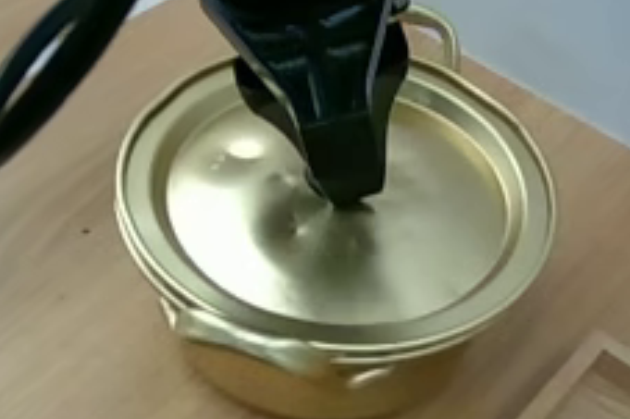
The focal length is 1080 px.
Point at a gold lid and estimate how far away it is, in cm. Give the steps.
Pixel: (398, 276)
Opposite edges: (117, 212), (553, 206)
Apparent span = sqrt((553 - 117)**2 + (212 - 206)**2) = 436 px
True span ~ 16.7 cm
Distance = focal length * true span / apparent span = 1080 * 16.7 / 436 = 41.4 cm
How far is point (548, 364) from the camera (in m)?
0.476
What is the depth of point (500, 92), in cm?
59.4
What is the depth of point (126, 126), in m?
0.532
